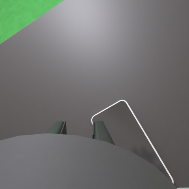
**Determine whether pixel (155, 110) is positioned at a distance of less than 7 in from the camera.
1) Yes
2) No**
2

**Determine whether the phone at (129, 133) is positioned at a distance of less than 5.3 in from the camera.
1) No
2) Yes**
1

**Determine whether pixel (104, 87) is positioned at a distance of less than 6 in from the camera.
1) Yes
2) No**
2

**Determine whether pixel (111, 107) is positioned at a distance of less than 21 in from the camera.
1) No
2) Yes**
2

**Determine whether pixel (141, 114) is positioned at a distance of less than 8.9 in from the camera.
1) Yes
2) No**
2

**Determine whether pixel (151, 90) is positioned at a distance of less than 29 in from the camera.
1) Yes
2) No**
1

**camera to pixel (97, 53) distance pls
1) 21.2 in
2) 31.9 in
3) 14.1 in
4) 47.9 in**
3

